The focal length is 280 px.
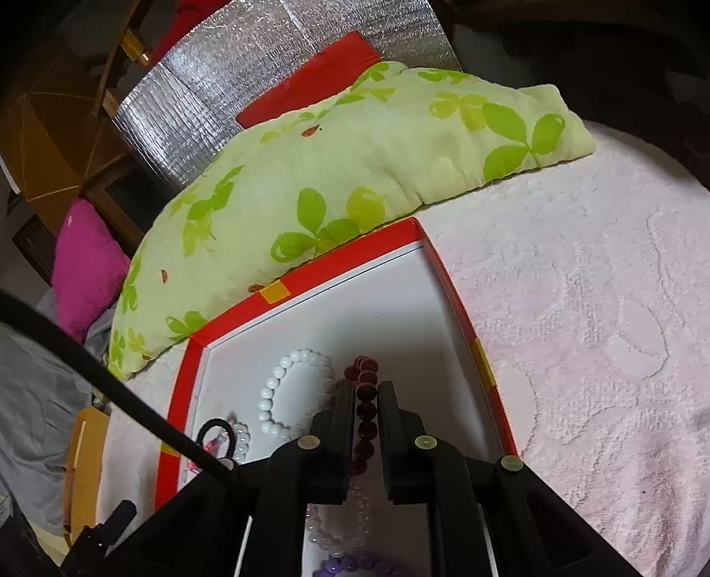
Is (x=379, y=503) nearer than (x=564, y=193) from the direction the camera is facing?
Yes

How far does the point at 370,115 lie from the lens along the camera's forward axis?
0.230 meters

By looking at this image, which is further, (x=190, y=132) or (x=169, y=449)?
(x=190, y=132)

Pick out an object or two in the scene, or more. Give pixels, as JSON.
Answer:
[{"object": "white bead bracelet", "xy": [296, 388]}, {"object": "dark red bead bracelet", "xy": [366, 407]}]

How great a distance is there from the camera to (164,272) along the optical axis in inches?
12.28

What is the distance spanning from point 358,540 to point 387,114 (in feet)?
1.050

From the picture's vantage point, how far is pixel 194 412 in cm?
22.7

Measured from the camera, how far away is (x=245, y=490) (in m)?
0.056

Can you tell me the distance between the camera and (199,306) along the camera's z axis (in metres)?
0.304

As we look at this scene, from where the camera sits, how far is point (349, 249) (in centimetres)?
22.4

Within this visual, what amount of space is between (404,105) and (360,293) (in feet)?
0.622

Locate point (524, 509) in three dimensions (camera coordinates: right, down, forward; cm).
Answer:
(4.0, 5.0, 4.1)

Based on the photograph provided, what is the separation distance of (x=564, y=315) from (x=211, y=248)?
1.077 feet

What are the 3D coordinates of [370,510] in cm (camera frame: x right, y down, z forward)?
(0.7, 11.1, 10.8)

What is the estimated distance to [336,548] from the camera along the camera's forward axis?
0.324 ft

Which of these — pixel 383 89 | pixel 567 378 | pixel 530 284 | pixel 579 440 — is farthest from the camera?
pixel 383 89

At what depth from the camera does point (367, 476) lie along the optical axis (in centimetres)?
12.2

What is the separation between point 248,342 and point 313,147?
194 millimetres
